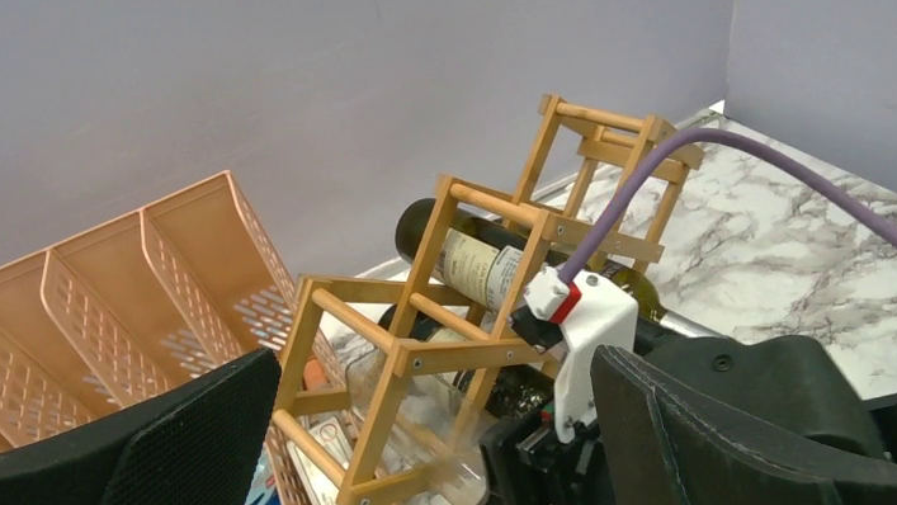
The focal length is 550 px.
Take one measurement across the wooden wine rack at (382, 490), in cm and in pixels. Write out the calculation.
True size ≈ 39.4 cm
Edge pixels: (298, 443), (651, 117)
Apparent size = √((651 − 298)² + (443 − 117)²) = 481 px
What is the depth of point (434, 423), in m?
0.424
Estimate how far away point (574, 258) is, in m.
0.248
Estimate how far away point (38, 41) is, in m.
0.487
